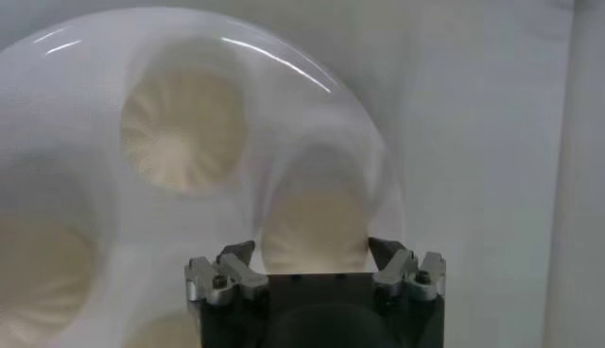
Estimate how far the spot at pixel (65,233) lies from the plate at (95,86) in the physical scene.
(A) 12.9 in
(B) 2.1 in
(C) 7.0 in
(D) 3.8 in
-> D
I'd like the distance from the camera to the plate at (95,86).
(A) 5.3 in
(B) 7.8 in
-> B
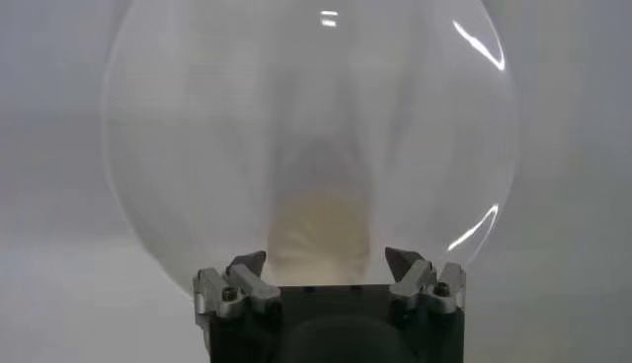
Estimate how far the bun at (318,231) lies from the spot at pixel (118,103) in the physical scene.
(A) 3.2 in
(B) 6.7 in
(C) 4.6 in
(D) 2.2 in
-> B
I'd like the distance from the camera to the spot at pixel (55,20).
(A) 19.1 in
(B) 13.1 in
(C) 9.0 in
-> C
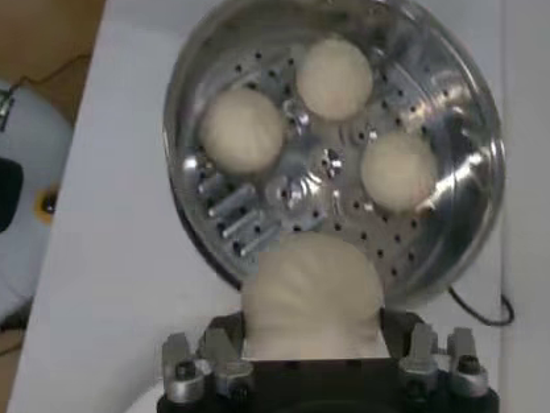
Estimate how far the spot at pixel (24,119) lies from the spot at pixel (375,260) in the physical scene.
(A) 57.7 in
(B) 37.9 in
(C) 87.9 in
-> B
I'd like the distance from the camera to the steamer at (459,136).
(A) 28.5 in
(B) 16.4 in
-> B
